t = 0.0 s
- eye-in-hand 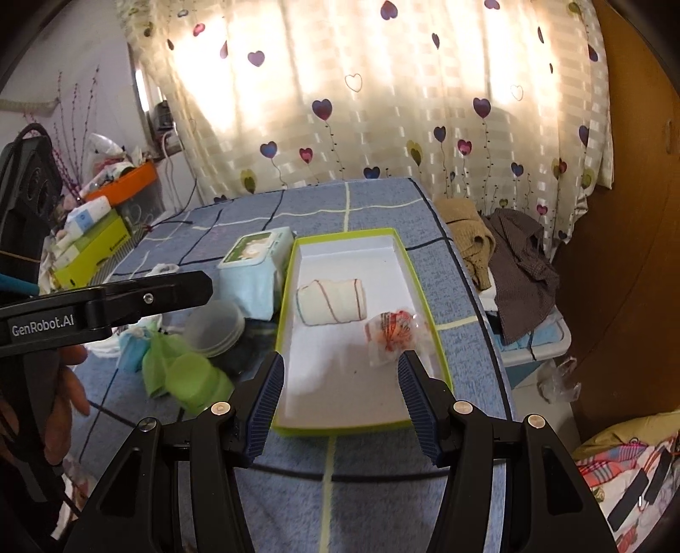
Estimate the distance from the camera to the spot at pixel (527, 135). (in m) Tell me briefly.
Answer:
0.526 m or so.
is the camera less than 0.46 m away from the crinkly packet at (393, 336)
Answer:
yes
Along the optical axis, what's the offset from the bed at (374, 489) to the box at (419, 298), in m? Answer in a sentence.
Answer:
The gap is 0.119 m.
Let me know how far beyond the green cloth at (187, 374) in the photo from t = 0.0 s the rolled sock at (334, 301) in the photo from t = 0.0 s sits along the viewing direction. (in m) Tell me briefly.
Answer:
by 0.071 m
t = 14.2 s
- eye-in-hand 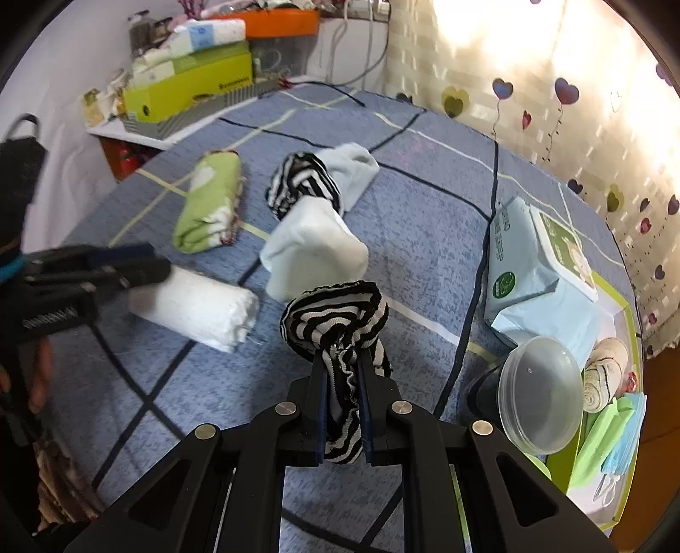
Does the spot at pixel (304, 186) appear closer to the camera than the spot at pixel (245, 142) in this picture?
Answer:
yes
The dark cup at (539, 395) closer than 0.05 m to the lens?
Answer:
no
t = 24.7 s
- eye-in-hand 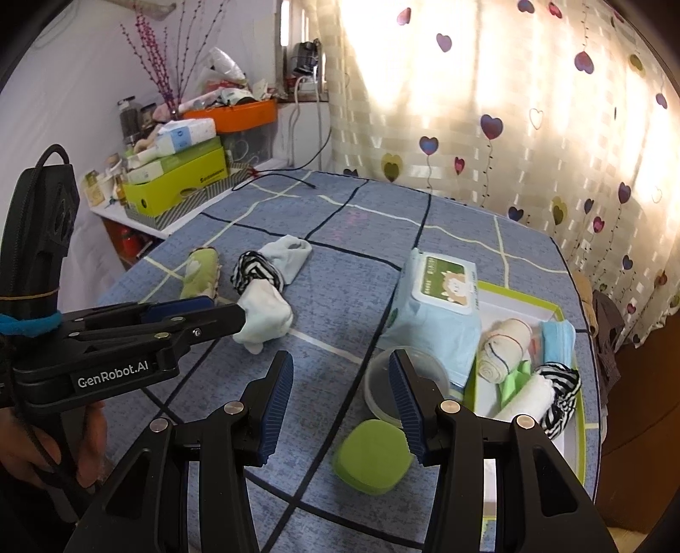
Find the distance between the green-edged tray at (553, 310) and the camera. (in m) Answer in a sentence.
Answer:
It's about 0.288 m away.
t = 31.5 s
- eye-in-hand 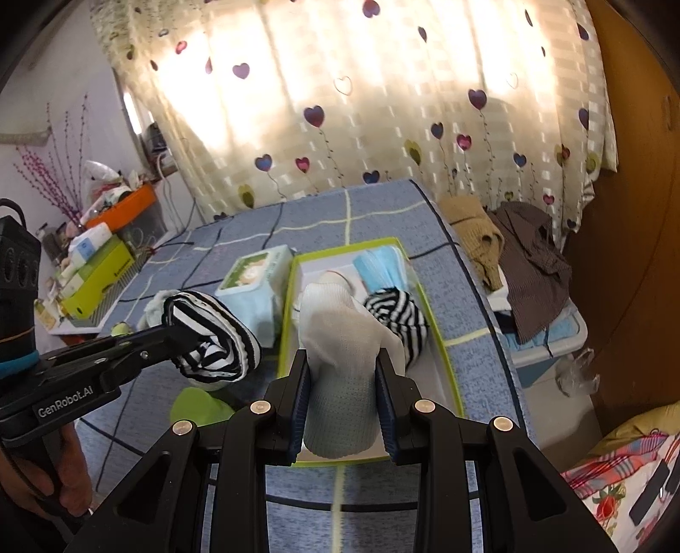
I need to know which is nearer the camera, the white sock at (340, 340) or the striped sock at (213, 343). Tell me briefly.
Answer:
Going with the white sock.
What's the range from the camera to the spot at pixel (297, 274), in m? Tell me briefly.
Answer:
Looks like 0.370 m.
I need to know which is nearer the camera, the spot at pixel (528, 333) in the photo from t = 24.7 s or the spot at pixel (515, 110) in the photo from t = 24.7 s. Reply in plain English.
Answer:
The spot at pixel (528, 333) in the photo from t = 24.7 s, by the look of it.
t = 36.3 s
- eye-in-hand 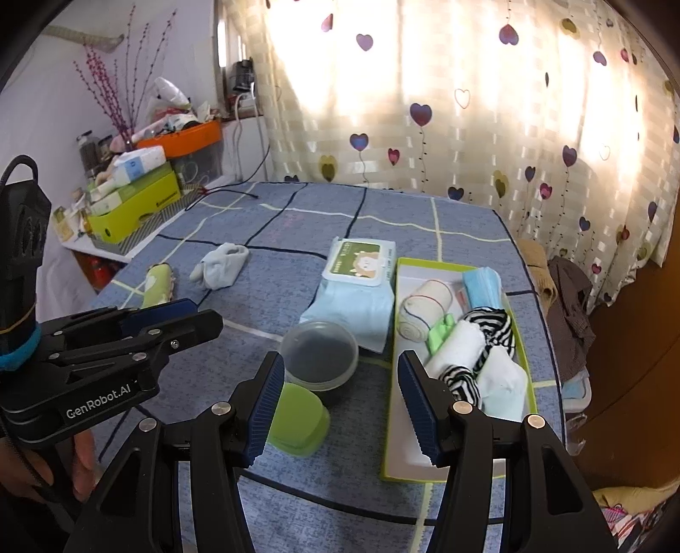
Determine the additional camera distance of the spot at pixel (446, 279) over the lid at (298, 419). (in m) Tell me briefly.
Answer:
About 0.184 m further away.
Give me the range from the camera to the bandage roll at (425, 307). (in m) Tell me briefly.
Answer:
Approximately 0.273 m.
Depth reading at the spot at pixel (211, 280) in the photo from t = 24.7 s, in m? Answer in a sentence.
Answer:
It's 0.309 m away.
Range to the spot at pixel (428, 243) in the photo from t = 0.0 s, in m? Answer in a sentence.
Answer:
The spot at pixel (428, 243) in the photo from t = 0.0 s sits about 0.386 m away.
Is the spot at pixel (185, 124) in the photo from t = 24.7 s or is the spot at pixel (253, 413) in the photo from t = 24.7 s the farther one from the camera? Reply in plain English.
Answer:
the spot at pixel (185, 124) in the photo from t = 24.7 s
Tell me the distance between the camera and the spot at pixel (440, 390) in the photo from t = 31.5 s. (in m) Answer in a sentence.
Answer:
The camera is 0.212 m from the spot at pixel (440, 390) in the photo from t = 31.5 s.
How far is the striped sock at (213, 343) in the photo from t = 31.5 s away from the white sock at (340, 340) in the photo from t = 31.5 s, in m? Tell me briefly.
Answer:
Straight line: 0.089 m.
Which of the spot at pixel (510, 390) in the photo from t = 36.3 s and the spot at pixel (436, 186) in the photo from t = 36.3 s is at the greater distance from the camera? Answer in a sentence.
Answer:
That's the spot at pixel (436, 186) in the photo from t = 36.3 s.
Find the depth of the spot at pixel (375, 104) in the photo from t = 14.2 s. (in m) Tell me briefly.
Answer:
0.413 m, roughly.
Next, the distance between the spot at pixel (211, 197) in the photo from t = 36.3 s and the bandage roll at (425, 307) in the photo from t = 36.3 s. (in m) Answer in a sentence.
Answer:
The distance is about 0.636 m.
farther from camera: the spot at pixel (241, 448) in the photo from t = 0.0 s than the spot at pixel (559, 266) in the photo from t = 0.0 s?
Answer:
no
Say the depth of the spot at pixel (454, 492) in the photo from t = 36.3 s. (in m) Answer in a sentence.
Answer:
The camera is 0.043 m from the spot at pixel (454, 492) in the photo from t = 36.3 s.
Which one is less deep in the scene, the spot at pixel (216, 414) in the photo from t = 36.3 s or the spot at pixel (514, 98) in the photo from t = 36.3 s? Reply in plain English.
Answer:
Closer: the spot at pixel (216, 414) in the photo from t = 36.3 s
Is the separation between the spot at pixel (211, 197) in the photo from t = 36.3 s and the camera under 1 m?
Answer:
yes
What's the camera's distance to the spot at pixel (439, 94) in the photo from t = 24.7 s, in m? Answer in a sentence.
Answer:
It's 0.454 m away.
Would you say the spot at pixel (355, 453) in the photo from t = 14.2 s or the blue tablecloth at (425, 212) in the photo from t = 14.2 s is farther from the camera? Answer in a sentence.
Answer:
The more distant is the blue tablecloth at (425, 212) in the photo from t = 14.2 s.
